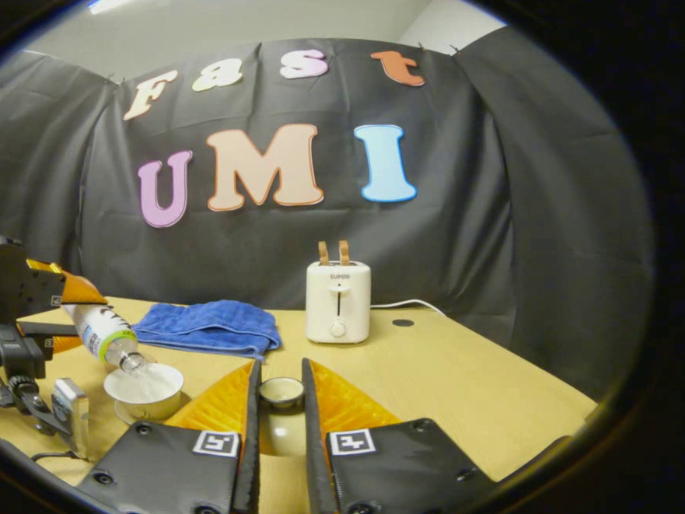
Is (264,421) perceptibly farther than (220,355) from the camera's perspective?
No

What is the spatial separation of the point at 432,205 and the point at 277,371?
631mm

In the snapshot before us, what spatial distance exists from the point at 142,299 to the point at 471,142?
54.05 inches

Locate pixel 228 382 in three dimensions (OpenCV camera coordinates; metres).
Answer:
(-0.053, 0.072, 0.100)

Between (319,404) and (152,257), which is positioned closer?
(319,404)

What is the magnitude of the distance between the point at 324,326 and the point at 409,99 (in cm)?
89.1

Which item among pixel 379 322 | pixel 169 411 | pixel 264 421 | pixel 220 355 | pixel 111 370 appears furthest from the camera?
pixel 379 322

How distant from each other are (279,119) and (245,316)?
2.501 feet

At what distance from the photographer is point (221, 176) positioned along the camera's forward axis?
752 millimetres

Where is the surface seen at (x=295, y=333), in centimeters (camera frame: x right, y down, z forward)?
(-10.2, 19.6, 53.2)

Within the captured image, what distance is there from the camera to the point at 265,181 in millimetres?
759

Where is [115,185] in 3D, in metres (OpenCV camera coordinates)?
(-0.966, -0.383, 0.711)

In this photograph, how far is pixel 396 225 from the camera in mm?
729

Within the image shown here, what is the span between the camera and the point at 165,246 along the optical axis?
2.465ft

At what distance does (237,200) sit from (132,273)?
0.566 metres

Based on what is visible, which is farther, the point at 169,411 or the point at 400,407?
the point at 400,407

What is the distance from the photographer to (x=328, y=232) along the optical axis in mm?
775

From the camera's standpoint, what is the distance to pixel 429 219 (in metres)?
0.700

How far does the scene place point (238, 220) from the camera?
766mm

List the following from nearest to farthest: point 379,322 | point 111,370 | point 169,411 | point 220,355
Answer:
1. point 169,411
2. point 111,370
3. point 220,355
4. point 379,322

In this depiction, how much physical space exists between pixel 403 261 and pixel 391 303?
147 mm

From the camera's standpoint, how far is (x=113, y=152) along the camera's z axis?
70.6cm

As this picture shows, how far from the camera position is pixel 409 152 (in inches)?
28.37
